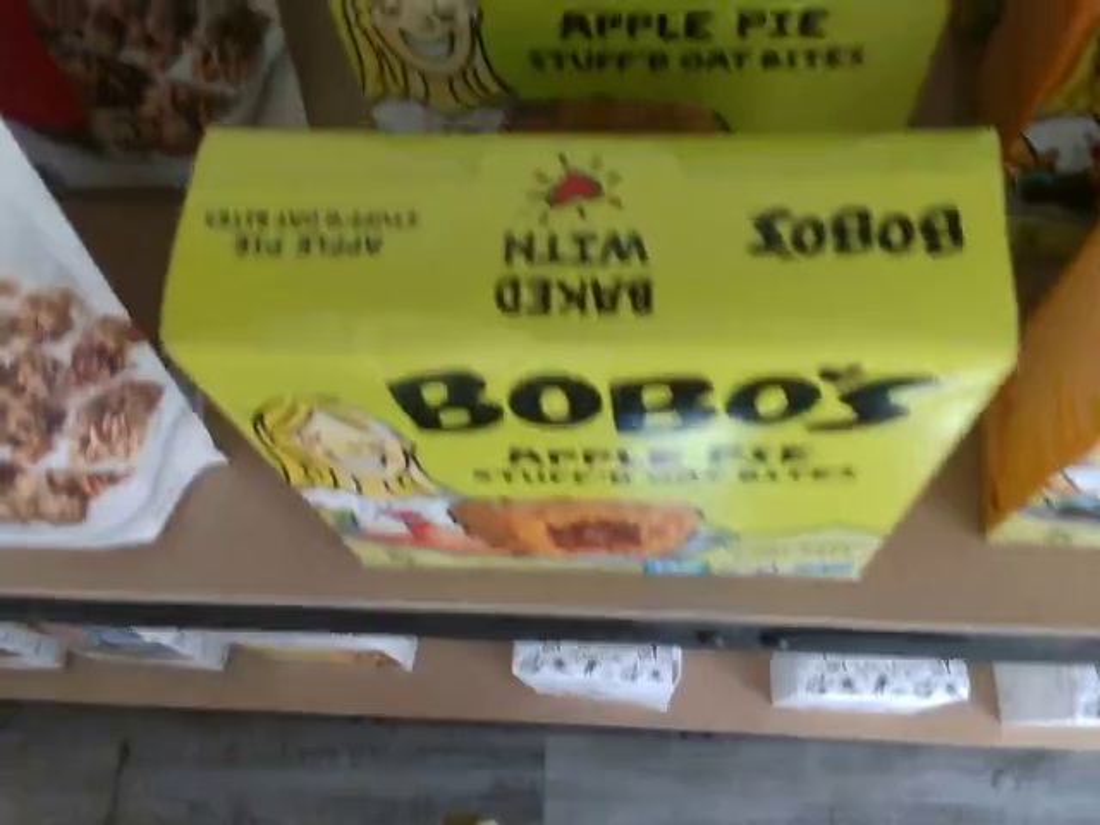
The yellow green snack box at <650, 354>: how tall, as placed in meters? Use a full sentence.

In this pose, the height of the yellow green snack box at <650, 354> is 0.153 meters.

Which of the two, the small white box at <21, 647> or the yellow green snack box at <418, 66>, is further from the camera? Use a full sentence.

As for the small white box at <21, 647> and the yellow green snack box at <418, 66>, the farther away is the small white box.

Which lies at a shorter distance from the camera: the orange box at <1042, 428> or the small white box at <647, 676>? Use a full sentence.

Comparing the orange box at <1042, 428> and the small white box at <647, 676>, the smaller distance from the camera belongs to the orange box.

